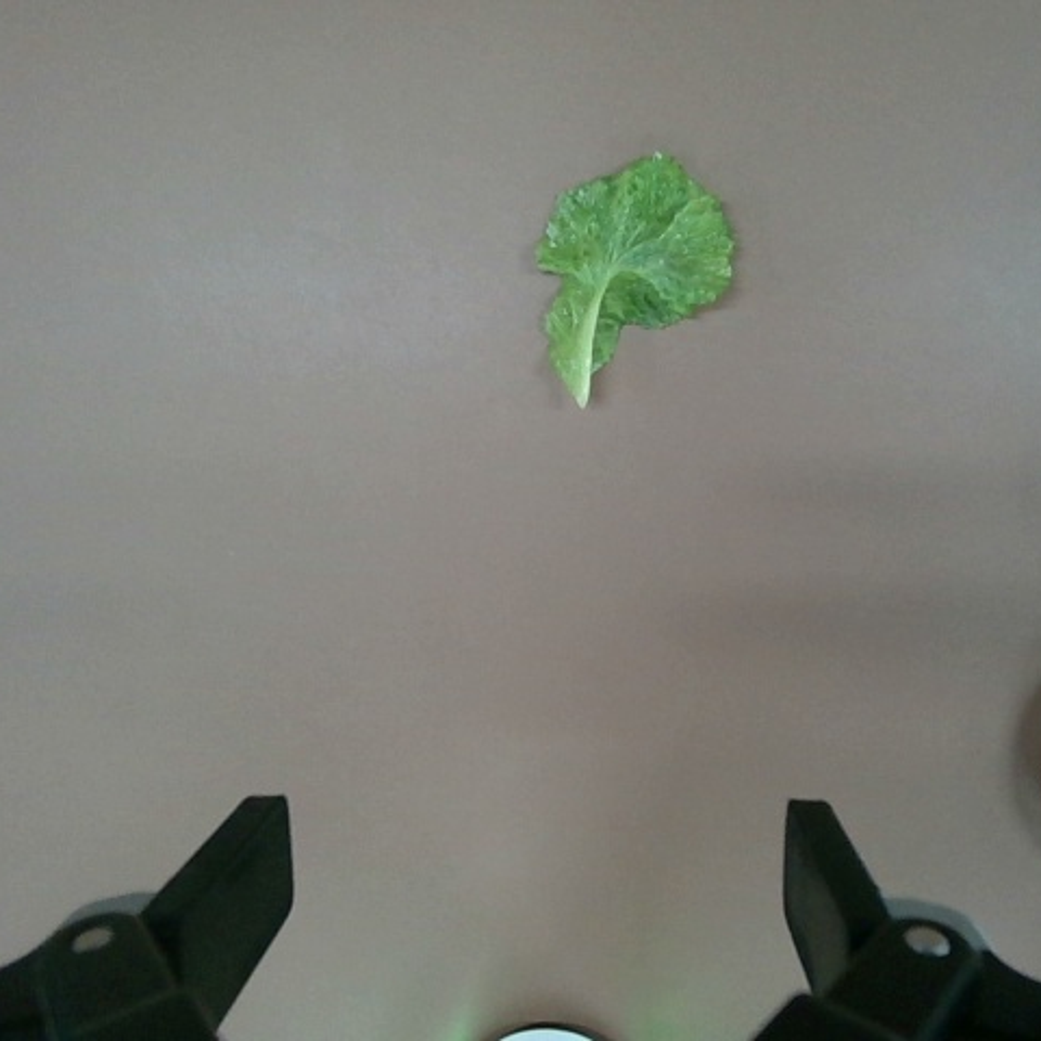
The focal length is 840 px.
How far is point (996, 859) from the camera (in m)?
0.66
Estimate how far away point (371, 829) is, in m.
0.67
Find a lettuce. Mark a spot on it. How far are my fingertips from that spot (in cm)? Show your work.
Where the fingertips would meet: at (537, 847), depth ≈ 16.4 cm
Lettuce: at (638, 239), depth ≈ 56.4 cm
Ahead = object depth - fingertip depth = 56.4 - 16.4 = 40.0 cm
Right of the fingertips ≈ 4.3 cm
Down from the fingertips ≈ -25.7 cm
Straight-line distance = √(ahead² + right² + down²) = √(40.0² + 4.3² + (-25.7)²) = 47.7 cm
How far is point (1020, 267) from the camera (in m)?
0.57
